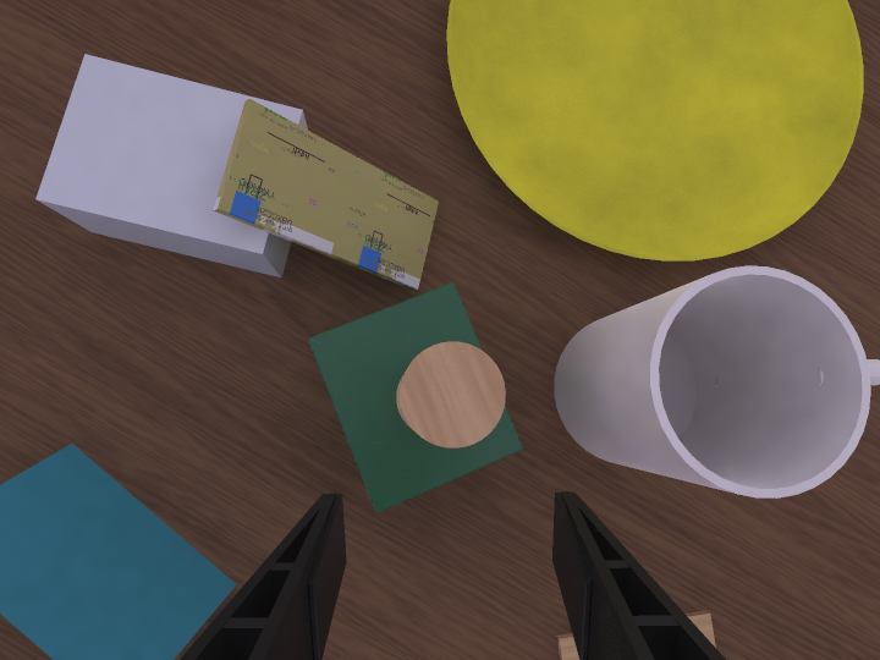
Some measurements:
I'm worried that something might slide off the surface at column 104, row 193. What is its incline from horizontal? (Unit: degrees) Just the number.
0

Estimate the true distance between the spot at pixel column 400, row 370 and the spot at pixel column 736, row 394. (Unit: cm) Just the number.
15.6

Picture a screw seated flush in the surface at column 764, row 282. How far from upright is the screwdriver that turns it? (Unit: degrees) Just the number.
90

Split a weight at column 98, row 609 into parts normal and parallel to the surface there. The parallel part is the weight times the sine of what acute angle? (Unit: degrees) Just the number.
57

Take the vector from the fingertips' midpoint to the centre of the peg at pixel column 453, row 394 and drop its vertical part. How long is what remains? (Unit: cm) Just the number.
2.7

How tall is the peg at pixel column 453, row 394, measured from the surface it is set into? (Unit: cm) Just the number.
6.0

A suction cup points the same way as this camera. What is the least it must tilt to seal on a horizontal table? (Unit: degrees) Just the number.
9

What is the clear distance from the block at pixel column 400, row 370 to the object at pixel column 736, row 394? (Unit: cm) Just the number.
3.7

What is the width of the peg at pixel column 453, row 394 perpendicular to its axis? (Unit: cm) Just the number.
3.0

